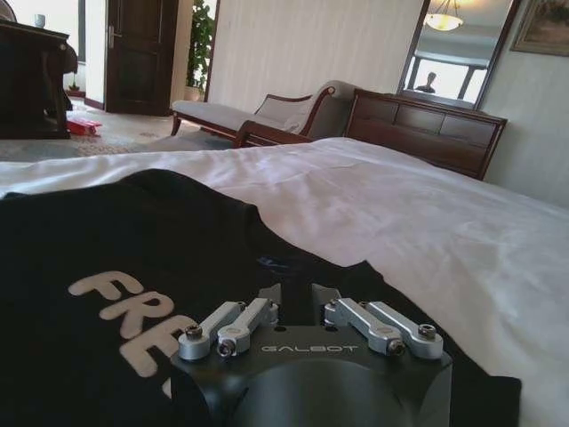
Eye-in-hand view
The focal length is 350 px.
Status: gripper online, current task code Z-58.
Input: From the black cloth at (107, 239), how far is the point at (138, 60), in meters? Use a full sentence.
Output: Measured point to point, the black cloth at (107, 239) and the point at (138, 60) are 4.79 meters apart.
Input: How far does the camera sit from the black cloth at (107, 239), in meters? Use a full sentence.
Output: The picture puts the black cloth at (107, 239) at a depth of 0.33 meters.
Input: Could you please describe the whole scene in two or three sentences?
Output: A printed T-shirt is lying on a bed, with part of a robot gripper visible at the bottom of the view. Behind the bed there is a long upholstered seat, a mirror on the wall, a door and a leafy plant.
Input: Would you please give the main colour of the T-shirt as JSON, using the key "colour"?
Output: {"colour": "black"}
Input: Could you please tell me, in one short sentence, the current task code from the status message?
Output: The current task code is Z-58.
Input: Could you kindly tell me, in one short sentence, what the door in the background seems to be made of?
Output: The door seems to be made of wood.
